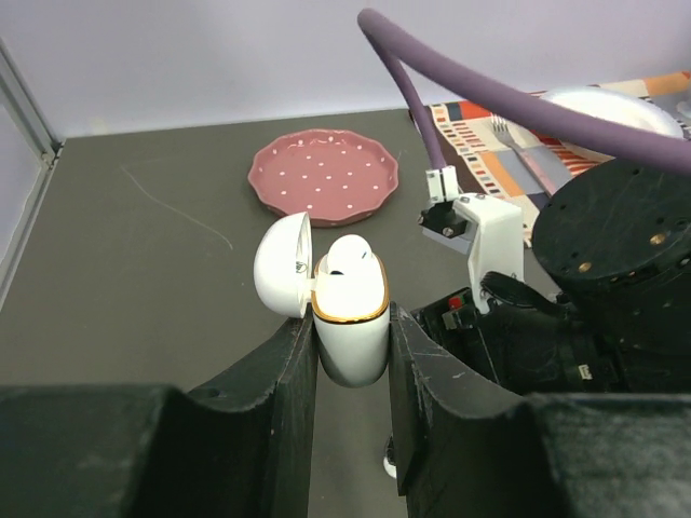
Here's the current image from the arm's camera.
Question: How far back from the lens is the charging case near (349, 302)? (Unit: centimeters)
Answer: Maybe 11.8 centimeters.

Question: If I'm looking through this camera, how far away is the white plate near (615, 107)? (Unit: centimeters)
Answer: The white plate near (615, 107) sits about 68.2 centimeters away.

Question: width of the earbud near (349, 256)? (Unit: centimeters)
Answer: Close to 1.6 centimeters.

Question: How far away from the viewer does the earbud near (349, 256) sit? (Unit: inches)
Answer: I'd estimate 5.3 inches.

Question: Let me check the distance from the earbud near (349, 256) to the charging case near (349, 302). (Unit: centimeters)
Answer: 2.2 centimeters

